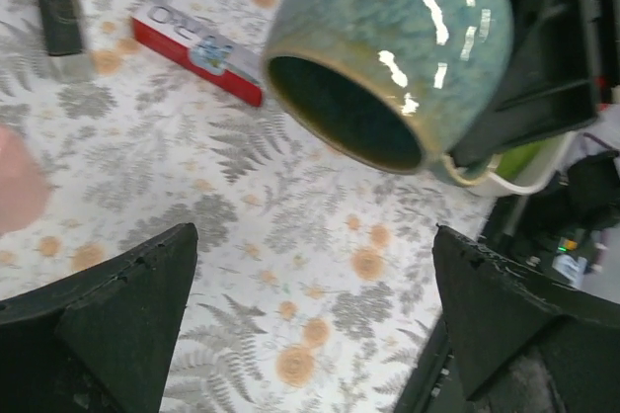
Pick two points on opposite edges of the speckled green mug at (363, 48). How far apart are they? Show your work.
Actual size ≈ 10.3 cm
Opposite edges: (268, 36), (505, 67)
Size in the image = √((505 − 268)² + (67 − 36)²) = 239 px
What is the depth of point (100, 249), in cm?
43.4
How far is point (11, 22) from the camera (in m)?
0.510
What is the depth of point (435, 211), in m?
0.588
